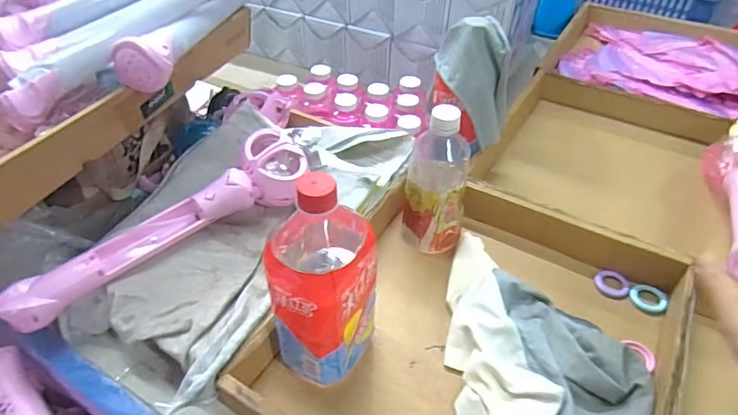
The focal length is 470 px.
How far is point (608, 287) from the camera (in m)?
0.551
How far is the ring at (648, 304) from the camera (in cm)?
53.8
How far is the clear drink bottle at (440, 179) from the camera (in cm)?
54.4
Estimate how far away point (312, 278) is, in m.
0.365
